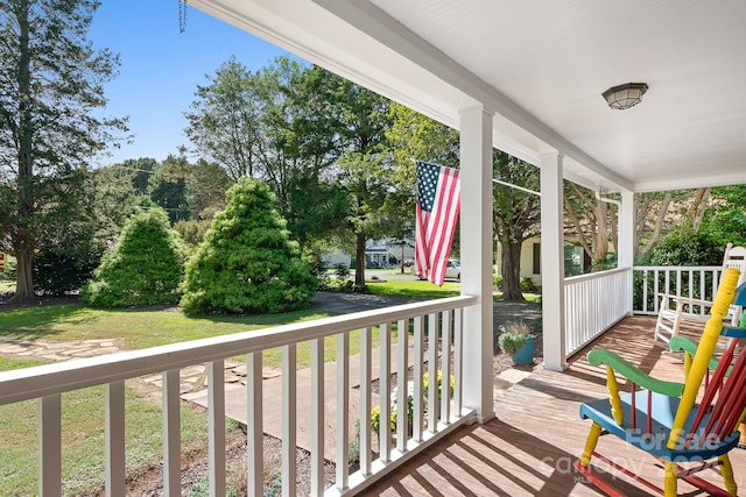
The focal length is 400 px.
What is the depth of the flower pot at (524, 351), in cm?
459.0
